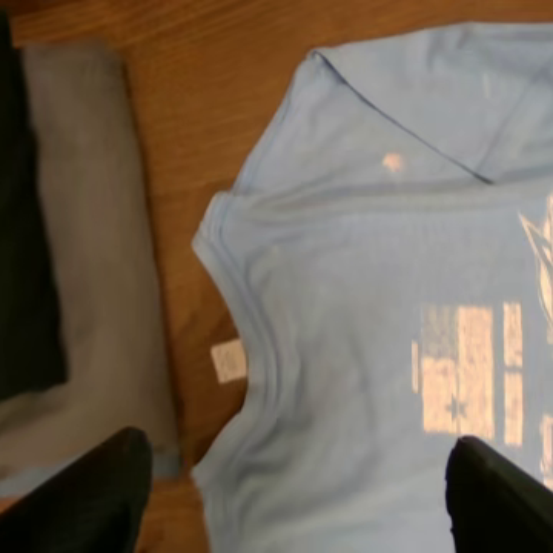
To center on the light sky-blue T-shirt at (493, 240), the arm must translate right.
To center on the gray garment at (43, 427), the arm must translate left.
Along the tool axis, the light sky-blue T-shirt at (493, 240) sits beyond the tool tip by 26.4 cm.
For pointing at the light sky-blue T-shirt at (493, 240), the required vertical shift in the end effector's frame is down.
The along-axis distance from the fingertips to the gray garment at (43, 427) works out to 15.5 cm.
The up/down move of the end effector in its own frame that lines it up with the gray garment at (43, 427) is 13.8 cm down.
